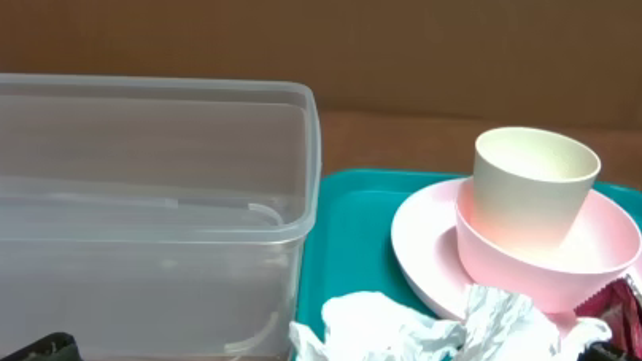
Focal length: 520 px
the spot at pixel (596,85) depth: 57 centimeters
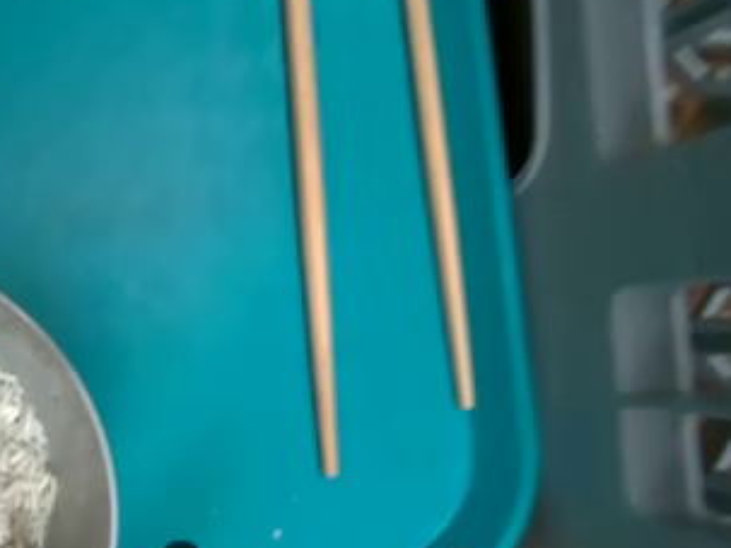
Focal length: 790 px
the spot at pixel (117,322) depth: 21 centimeters
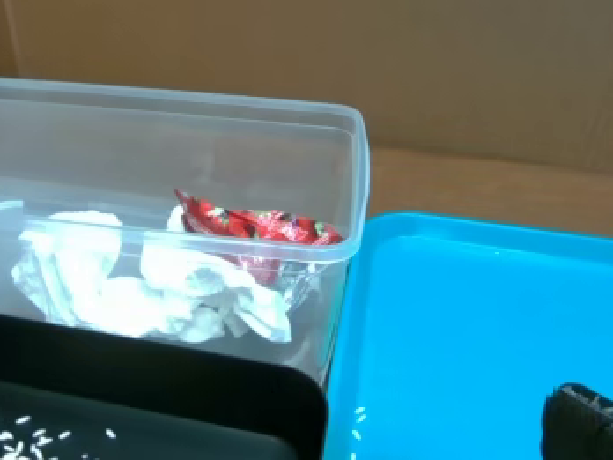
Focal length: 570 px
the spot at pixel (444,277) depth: 42 centimeters
